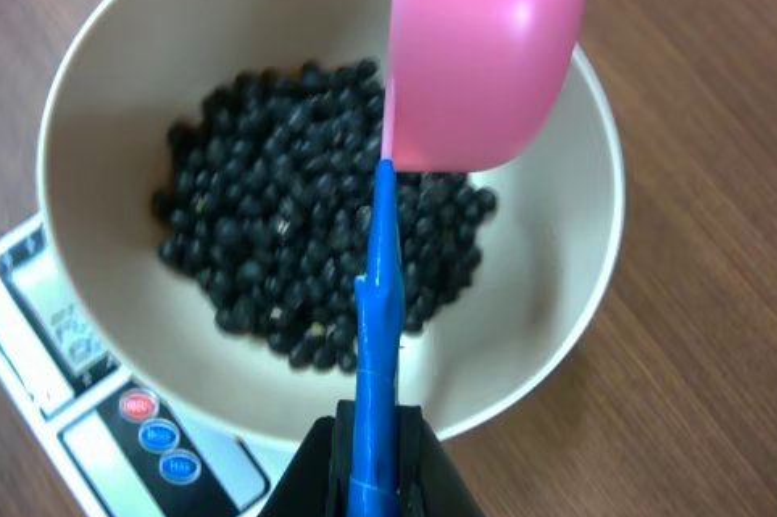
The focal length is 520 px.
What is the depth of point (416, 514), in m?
0.064
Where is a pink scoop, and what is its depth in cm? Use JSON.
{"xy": [486, 16], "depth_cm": 10.5}
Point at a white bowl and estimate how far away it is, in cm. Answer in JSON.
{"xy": [195, 21], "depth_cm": 17.7}
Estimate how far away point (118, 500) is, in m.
0.196
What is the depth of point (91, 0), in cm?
26.4
